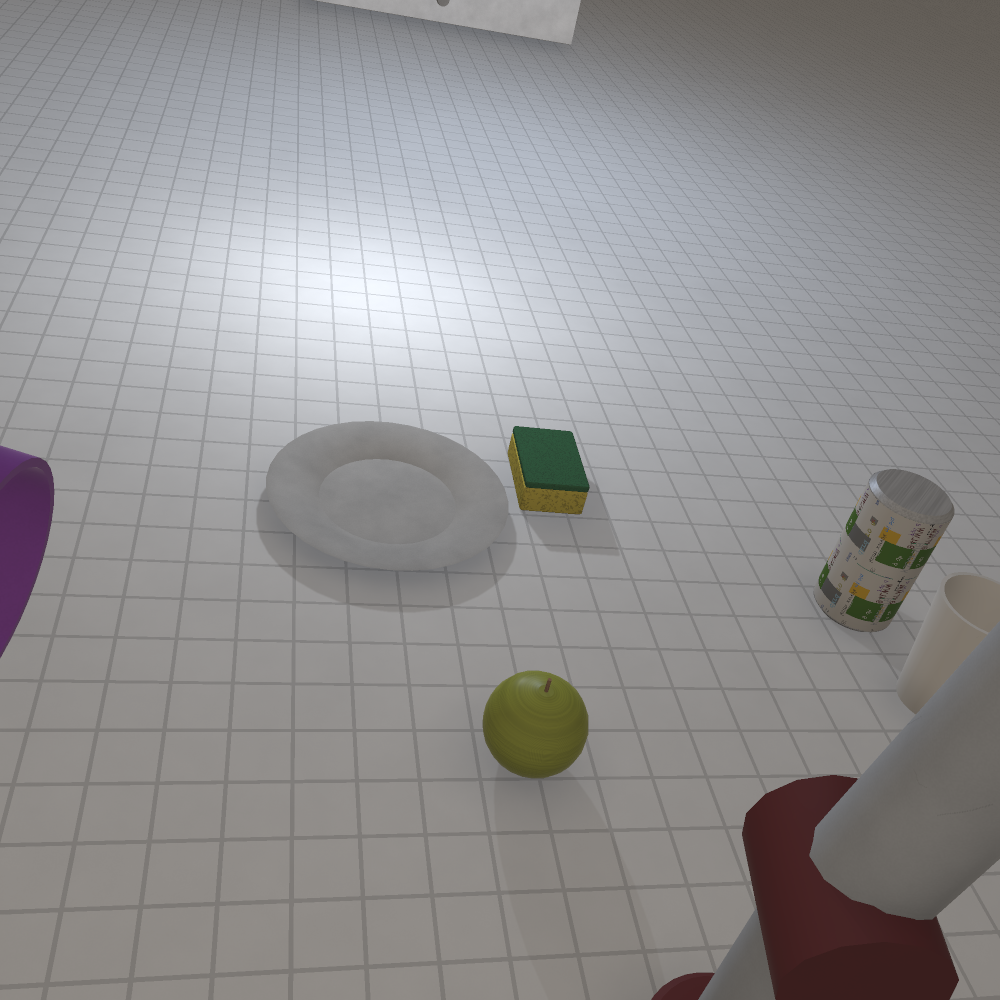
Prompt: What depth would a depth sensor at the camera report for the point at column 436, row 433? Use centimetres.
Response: around 89.1 centimeters

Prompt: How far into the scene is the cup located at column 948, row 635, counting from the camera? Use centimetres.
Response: around 69.6 centimeters

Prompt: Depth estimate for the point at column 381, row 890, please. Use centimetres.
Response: around 54.9 centimeters

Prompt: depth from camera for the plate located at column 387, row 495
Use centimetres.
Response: around 82.4 centimeters

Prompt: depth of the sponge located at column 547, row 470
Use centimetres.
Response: around 84.9 centimeters

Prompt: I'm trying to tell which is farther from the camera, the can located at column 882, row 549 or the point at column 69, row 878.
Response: the can located at column 882, row 549

